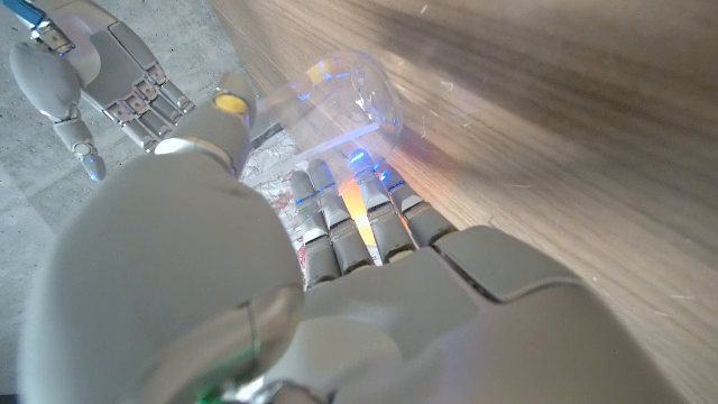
<question>Quick sanity check: the point at (x=548, y=111) more than 50mm out from the camera?</question>
<answer>Yes</answer>
<question>Quick sanity check: the point at (x=164, y=79) more than 520mm out from the camera?</question>
<answer>No</answer>
<question>Quick sanity check: the point at (x=577, y=247) more than 70mm out from the camera?</question>
<answer>Yes</answer>
<question>Quick sanity check: the point at (x=600, y=244) more than 50mm out from the camera?</question>
<answer>Yes</answer>
